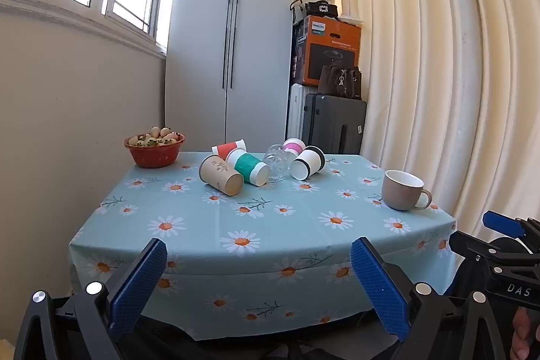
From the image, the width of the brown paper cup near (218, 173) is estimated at 6 centimeters.
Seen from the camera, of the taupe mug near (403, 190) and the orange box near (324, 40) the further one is the orange box.
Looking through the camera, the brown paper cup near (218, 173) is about 48 centimeters away.
